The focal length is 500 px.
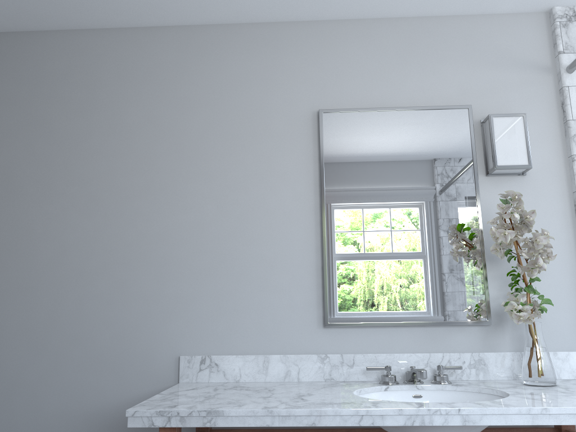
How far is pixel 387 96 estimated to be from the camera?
2.32 meters

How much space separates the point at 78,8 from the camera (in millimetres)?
2296

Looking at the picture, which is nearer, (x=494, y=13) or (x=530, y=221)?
(x=530, y=221)

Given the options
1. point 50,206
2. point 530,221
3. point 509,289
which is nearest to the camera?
point 530,221

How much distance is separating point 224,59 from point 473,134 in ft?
3.99

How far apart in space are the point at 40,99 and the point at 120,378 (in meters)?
1.37

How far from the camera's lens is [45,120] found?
2.37 meters

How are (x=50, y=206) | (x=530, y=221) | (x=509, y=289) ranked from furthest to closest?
(x=50, y=206) → (x=509, y=289) → (x=530, y=221)

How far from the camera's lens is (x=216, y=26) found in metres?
2.43

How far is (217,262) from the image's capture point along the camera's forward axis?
220cm

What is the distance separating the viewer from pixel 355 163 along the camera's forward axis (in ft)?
7.34

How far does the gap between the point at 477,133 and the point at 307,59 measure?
862mm

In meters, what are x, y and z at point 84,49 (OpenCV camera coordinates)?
(-0.99, -0.81, 2.44)

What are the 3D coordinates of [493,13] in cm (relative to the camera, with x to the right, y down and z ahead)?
(98, -97, 238)

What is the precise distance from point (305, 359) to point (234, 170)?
0.89 m

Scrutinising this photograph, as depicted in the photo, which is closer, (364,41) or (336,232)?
(336,232)

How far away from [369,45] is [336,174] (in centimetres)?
67

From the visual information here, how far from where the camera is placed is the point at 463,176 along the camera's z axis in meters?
2.21

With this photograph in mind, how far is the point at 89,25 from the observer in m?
2.43

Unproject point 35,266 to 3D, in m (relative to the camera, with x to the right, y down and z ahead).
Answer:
(-1.13, 0.23, 2.23)

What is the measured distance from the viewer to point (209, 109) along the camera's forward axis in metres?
2.35

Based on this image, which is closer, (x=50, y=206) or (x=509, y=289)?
(x=509, y=289)

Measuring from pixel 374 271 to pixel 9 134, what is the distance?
1.82 metres
